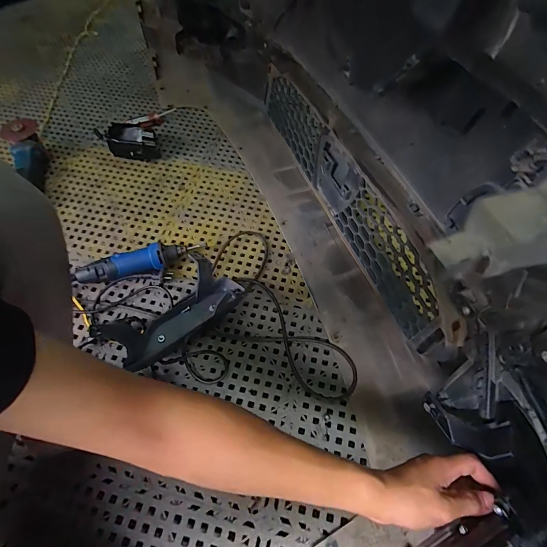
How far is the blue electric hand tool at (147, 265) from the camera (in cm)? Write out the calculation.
Edge pixels: (76, 281), (205, 244)
Actual span parallel to the image plane ≈ 30.6 cm
Apparent span = √((205 - 76)² + (281 - 244)²) = 134 px
Focal length ≈ 320 px
Depth = focal length × actual span / apparent span = 320 × 30.6 / 134 = 73.1 cm
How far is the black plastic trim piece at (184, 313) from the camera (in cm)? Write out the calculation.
Edge pixels: (123, 367), (237, 282)
Actual span parallel to the image plane ≈ 28.8 cm
Apparent span = √((237 - 123)² + (367 - 282)²) = 142 px
Depth = focal length × actual span / apparent span = 320 × 28.8 / 142 = 64.9 cm
